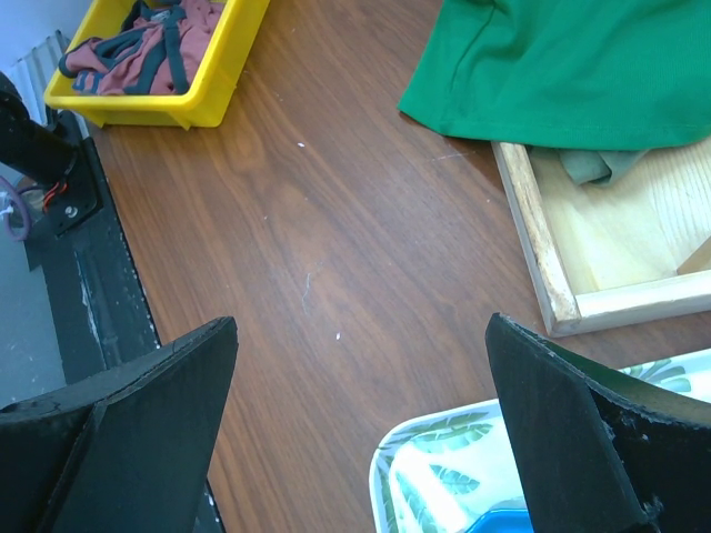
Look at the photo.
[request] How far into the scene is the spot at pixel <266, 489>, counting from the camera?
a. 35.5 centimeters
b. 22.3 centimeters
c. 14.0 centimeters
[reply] a. 35.5 centimeters
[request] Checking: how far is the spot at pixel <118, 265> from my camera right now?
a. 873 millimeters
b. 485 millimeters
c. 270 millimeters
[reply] b. 485 millimeters
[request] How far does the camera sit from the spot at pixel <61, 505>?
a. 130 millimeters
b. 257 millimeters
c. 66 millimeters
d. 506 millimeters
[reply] c. 66 millimeters
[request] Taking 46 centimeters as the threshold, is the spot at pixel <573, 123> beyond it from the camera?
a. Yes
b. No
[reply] b. No
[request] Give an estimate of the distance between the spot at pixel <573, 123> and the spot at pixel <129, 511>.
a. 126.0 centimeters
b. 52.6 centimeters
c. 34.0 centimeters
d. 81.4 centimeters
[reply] c. 34.0 centimeters
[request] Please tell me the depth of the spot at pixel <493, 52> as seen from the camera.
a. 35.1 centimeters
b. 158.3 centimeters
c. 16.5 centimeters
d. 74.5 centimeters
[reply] a. 35.1 centimeters
